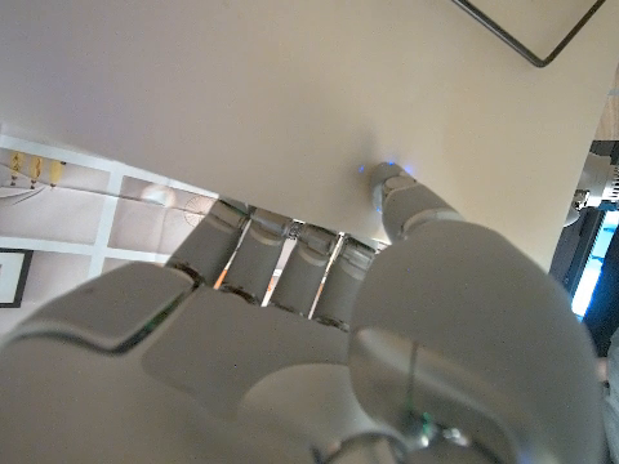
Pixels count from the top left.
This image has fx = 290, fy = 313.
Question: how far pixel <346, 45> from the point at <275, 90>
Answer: 3.7 centimetres

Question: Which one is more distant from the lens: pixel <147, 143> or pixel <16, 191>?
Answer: Pixel <16, 191>

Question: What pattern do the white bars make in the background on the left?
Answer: A grid of rectangles

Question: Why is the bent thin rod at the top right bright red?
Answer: It isn't red; it's dark.

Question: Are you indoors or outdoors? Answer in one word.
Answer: Indoors

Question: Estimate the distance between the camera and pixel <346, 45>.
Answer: 12.8 centimetres

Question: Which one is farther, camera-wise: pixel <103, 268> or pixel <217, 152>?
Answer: Pixel <103, 268>

